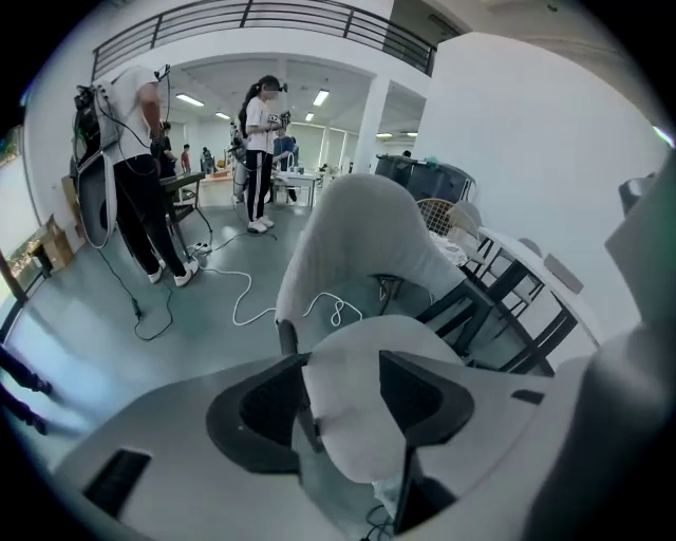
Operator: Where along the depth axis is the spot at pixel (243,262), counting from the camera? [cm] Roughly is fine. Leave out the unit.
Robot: 117
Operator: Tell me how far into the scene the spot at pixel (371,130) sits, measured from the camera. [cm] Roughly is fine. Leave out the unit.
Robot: 202
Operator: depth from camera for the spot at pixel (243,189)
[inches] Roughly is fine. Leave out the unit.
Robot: 56
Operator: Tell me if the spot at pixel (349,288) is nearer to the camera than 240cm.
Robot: Yes.
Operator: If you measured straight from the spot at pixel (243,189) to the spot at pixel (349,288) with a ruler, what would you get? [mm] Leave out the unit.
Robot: 1487
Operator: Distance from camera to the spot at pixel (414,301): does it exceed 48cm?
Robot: Yes.
